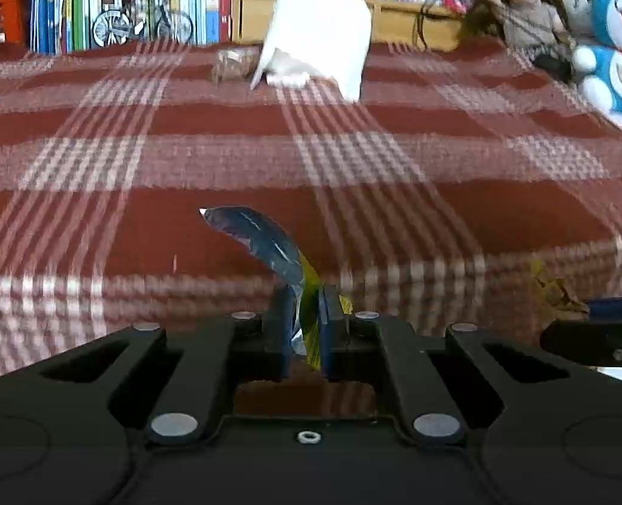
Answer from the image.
Question: From where this photo was taken, how far away is the surface at [154, 252] in mm? A rough figure will do. Tell me briefly.
Answer: Along the camera's viewing axis, the surface at [154, 252] is 229 mm out.

Question: From where this photo was taken, how far away is the blue-yellow wrapper at [263, 245] in mm? A rough figure will do. Tell me briefly.
Answer: Along the camera's viewing axis, the blue-yellow wrapper at [263, 245] is 154 mm out.

Question: From where this photo was taken, how far away is the surface at [423, 114] in mm? A rough figure will do. Tell me briefly.
Answer: Along the camera's viewing axis, the surface at [423, 114] is 429 mm out.

Question: From where this photo was taken, how far away is the surface at [47, 381] in mm? A rough figure will do. Tell me briefly.
Answer: Along the camera's viewing axis, the surface at [47, 381] is 67 mm out.

Question: From where this photo was taken, how far away is the surface at [226, 179] in mm? A rough figure will do. Tell me briefly.
Answer: Along the camera's viewing axis, the surface at [226, 179] is 295 mm out.

